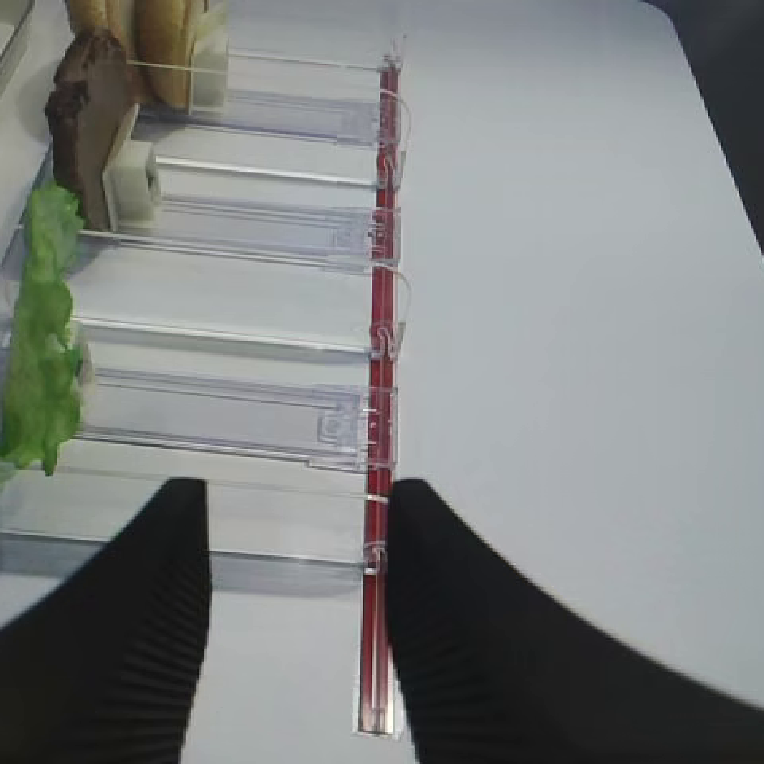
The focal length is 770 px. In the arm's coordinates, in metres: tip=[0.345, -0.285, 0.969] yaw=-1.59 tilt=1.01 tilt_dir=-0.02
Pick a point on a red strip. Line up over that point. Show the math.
Red strip: at (374, 653)
Where the gripper would land: (293, 736)
Gap right in the picture: about 0.029 m
Gap up in the picture: about 0.027 m
Picture right, in the arm's axes = (cos(yaw), sin(yaw)) = (cos(-1.59), sin(-1.59)) = (-0.019, -1.000)
Picture up, in the arm's axes = (-sin(yaw), cos(yaw)) = (1.000, -0.019)
Move = gap right * picture right + gap up * picture up = 0.029 * (-0.019, -1.000) + 0.027 * (1.000, -0.019) = (0.026, -0.030) m
Target = tip + move = (0.345, -0.285) + (0.026, -0.030) = (0.371, -0.315) m
Distance to move = sqrt(0.026^2 + (-0.030)^2) = 0.040 m
Lined up to begin with (within 0.02 m)? 0.040 >= 0.02, so no
